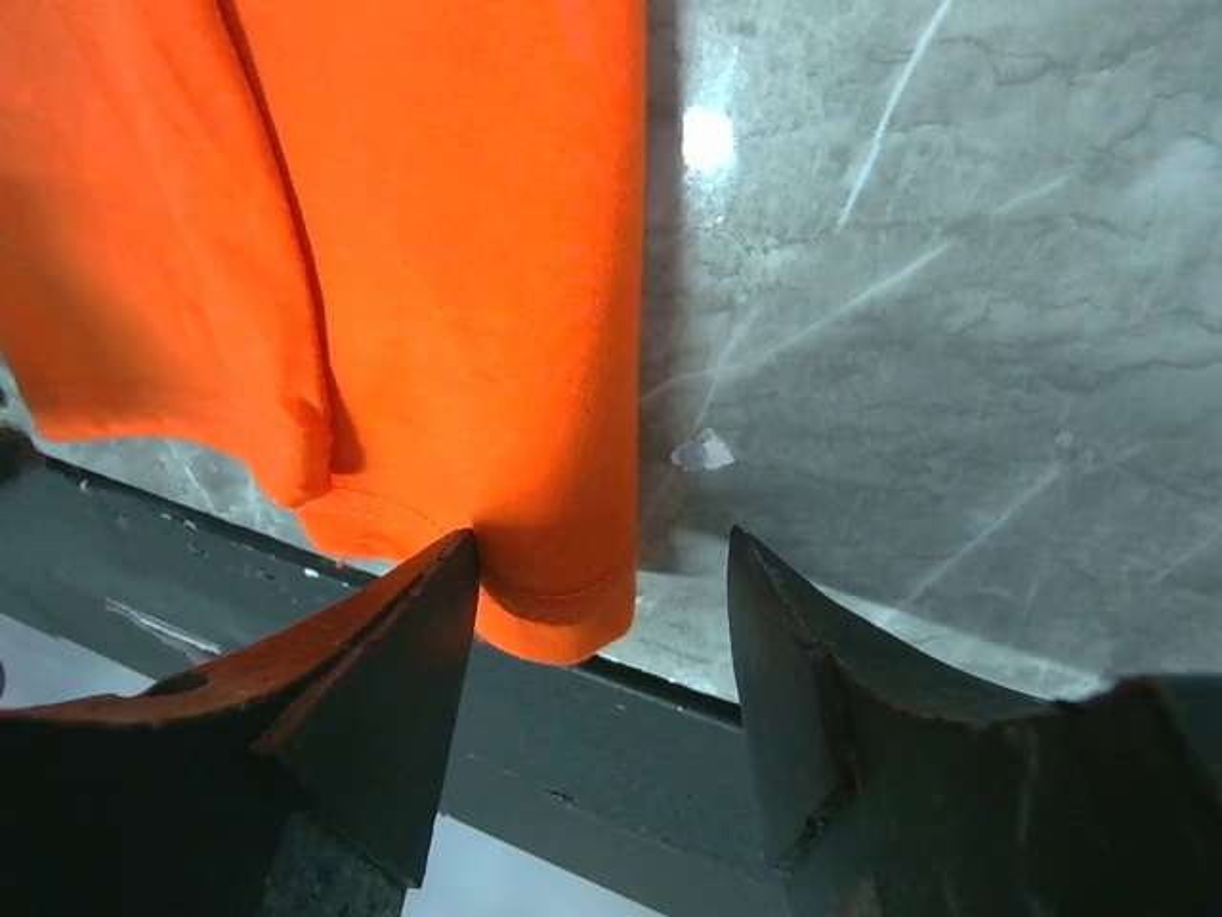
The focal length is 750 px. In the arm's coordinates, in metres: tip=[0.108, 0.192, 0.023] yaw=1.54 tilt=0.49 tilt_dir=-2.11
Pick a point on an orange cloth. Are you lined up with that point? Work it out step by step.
Orange cloth: at (375, 214)
Where the gripper would land: (599, 548)
Error right in the image ≈ -0.047 m
Error up in the image ≈ 0.059 m
Image right, in the arm's axes = (cos(yaw), sin(yaw)) = (cos(1.54), sin(1.54)) = (0.031, 1.000)
Image up, in the arm's axes = (-sin(yaw), cos(yaw)) = (-1.000, 0.031)
Move = error right × image right + error up × image up = -0.047 × (0.031, 1.000) + 0.059 × (-1.000, 0.031) = (-0.060, -0.045) m
Goal = tip + move = (0.108, 0.192) + (-0.060, -0.045) = (0.048, 0.147) m
Distance to move = √((-0.060)² + (-0.045)²) = 0.075 m
Lined up (within 0.02 m)? 0.075 ≥ 0.02, so no
